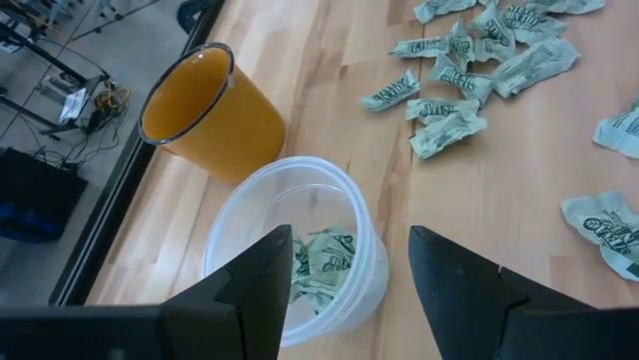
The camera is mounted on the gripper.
Please tell me how far I should go up or down in the gripper frame to center on the amber cup seen at [212, 119]. Measure in mm. 15 mm up.
how far is the amber cup seen at [212, 119] in front of gripper along the direction its pointing
Measure in mm. About 165 mm.
Lining up with the stray sachet seen at [546, 60] — what's the left/right and up/down move for the gripper, in mm? 156 mm right, 60 mm up.
Which direction, left or right, aligns the end effector with the amber cup seen at [212, 119]? Left.
